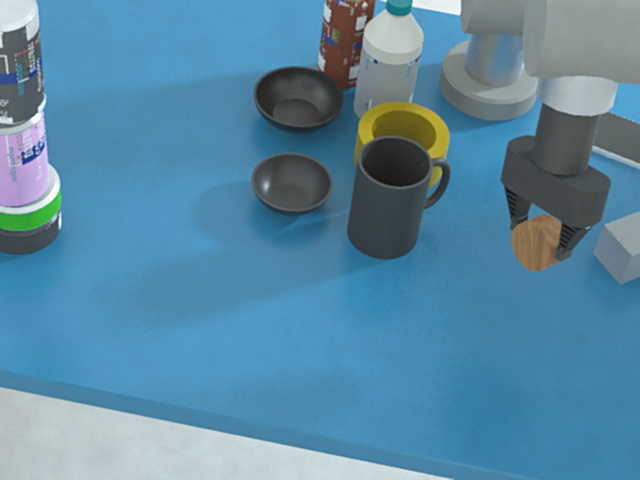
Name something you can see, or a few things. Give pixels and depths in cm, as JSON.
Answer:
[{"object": "bottle", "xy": [389, 58], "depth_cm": 150.0}, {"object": "bowl", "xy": [298, 99], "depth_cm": 159.3}]

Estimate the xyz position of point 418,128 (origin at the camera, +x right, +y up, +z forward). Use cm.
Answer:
(11.7, 13.2, 154.4)

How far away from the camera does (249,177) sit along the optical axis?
1.502 metres

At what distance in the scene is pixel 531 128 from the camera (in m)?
1.602

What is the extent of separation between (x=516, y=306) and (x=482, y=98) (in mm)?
299

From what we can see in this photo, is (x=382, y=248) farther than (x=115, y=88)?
No

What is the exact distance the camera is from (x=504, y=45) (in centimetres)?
154.5

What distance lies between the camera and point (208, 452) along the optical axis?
6.799ft

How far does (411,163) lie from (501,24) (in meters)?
0.218

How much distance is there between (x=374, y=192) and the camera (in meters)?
1.366

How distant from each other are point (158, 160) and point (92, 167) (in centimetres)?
7.6

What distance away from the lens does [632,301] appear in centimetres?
142.7

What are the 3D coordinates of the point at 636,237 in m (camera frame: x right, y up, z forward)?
(0.346, 0.003, 1.423)

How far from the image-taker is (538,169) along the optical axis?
49.00 inches

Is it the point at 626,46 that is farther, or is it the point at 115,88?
the point at 115,88

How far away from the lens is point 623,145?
5.198ft

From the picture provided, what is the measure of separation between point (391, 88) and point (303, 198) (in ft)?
0.573

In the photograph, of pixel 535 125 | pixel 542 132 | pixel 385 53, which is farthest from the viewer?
pixel 535 125
